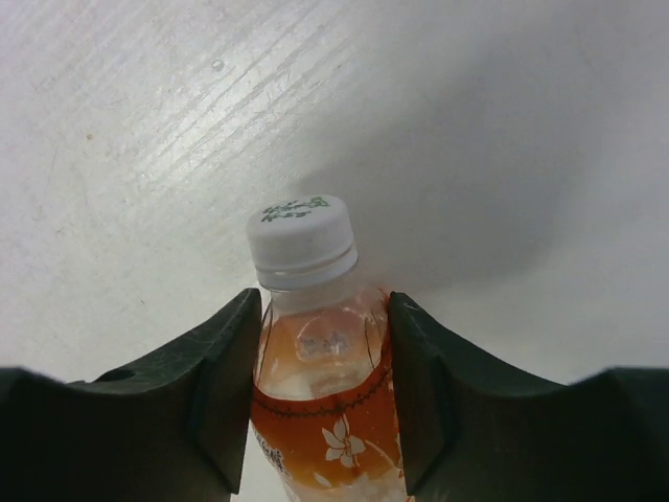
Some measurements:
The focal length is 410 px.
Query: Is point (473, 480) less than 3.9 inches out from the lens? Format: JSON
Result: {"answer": true}
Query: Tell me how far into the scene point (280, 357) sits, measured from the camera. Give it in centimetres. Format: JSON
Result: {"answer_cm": 11.2}
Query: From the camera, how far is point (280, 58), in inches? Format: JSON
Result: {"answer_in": 5.0}
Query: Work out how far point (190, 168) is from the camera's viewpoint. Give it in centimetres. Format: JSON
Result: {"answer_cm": 14.5}
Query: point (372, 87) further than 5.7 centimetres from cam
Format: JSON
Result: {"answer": true}
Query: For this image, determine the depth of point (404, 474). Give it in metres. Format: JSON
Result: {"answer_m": 0.116}
